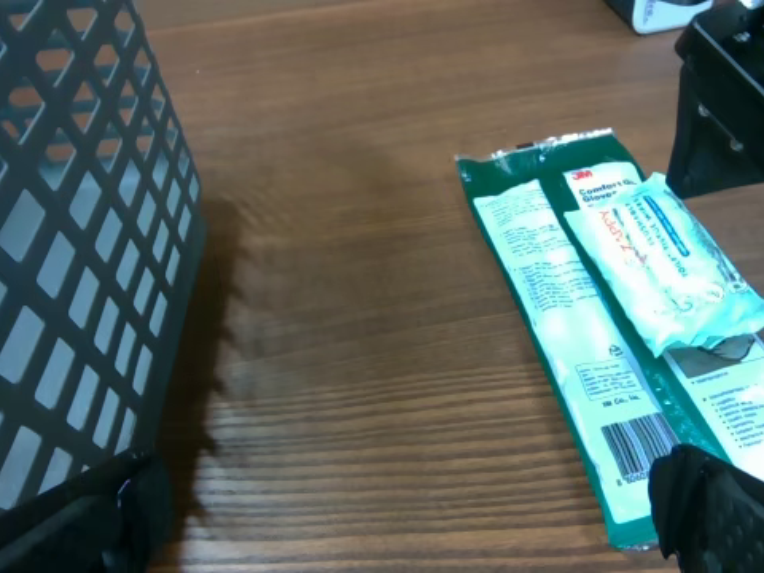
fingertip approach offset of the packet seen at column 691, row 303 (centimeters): 18.9
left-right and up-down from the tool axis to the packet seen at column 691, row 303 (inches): right 6.1 and down 2.6
